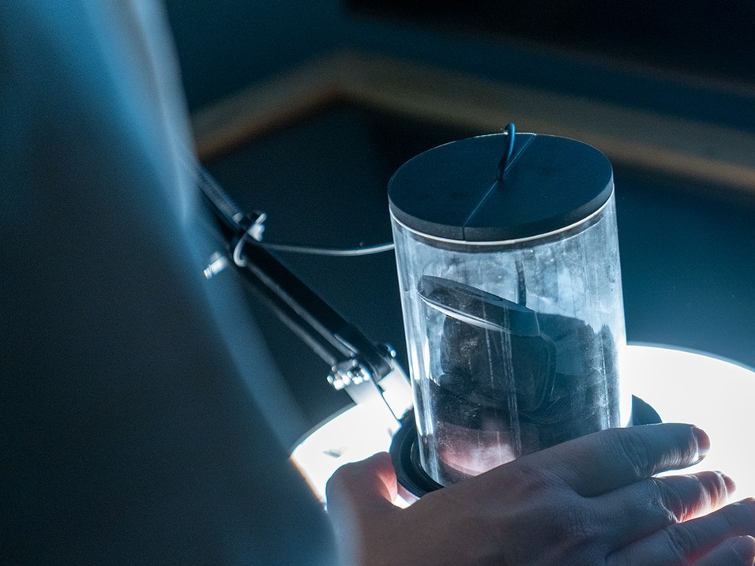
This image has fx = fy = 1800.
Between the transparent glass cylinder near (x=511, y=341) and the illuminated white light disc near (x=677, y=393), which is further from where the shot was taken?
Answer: illuminated white light disc
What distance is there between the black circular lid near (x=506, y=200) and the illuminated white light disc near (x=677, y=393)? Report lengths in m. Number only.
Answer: 0.177
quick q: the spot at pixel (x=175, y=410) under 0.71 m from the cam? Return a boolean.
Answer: True
